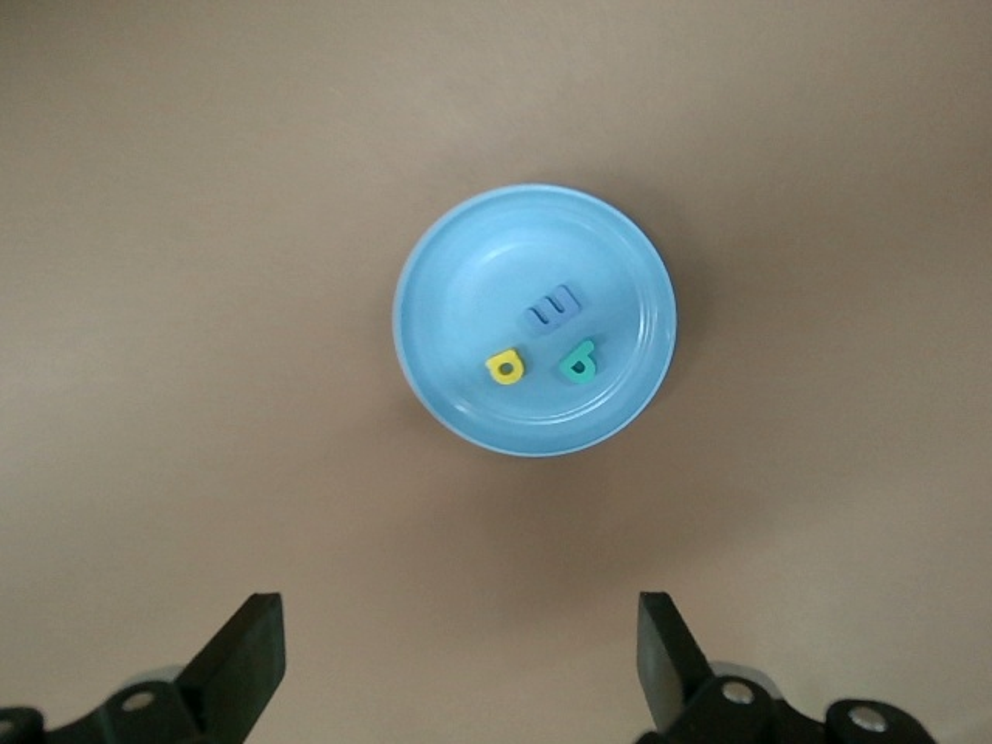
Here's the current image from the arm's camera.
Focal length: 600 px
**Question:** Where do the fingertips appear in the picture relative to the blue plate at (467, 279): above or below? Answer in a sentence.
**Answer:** The fingertips appear below the blue plate at (467, 279) in the picture.

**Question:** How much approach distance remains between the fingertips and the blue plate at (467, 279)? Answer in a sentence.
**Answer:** In the gripper's forward direction, the gap from the tips to the blue plate at (467, 279) measures 27.8 cm.

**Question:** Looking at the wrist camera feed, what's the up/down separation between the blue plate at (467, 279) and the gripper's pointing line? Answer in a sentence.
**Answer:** In the gripper's frame, the blue plate at (467, 279) sits relative to its pointing line, up or down, at 10.9 cm up.

